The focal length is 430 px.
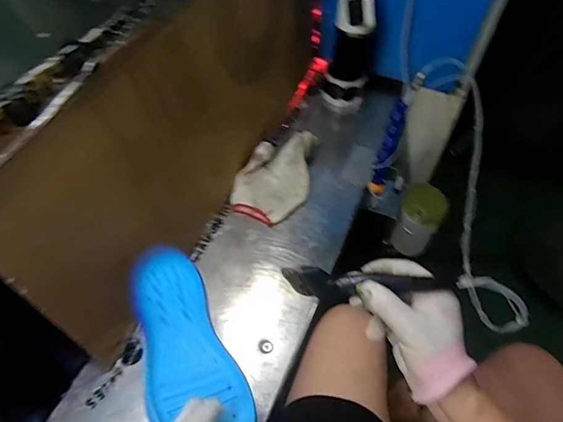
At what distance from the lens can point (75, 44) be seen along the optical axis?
14.39 inches

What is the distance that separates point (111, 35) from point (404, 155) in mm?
702

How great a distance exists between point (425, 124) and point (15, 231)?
775 mm

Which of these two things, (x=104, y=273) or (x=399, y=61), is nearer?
(x=104, y=273)

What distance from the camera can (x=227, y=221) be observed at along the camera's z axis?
666 mm

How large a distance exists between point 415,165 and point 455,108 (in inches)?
6.06

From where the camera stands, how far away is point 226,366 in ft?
1.390

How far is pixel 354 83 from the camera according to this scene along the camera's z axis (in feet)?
2.600

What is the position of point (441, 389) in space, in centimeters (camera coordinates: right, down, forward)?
(13.1, 14.5, 33.9)

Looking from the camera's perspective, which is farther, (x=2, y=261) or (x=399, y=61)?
(x=399, y=61)

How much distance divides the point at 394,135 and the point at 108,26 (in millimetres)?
420

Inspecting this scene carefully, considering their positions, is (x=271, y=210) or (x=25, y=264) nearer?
(x=25, y=264)

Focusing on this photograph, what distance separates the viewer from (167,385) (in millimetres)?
407

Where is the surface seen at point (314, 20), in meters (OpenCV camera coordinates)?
(0.064, -0.360, 0.824)

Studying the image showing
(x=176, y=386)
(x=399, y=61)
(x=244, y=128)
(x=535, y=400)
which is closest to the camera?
(x=176, y=386)

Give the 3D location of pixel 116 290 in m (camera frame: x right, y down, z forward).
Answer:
(-0.175, 0.086, 0.465)

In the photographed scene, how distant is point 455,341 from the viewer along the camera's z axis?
1.139ft

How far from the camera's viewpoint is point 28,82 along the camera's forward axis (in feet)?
1.093

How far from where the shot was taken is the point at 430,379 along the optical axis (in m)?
0.340

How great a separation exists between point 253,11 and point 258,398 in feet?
1.689

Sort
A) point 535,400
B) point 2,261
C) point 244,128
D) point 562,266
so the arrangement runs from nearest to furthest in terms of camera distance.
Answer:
point 2,261 → point 535,400 → point 244,128 → point 562,266

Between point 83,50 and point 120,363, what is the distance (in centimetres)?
36.6

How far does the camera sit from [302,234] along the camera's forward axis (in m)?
0.656
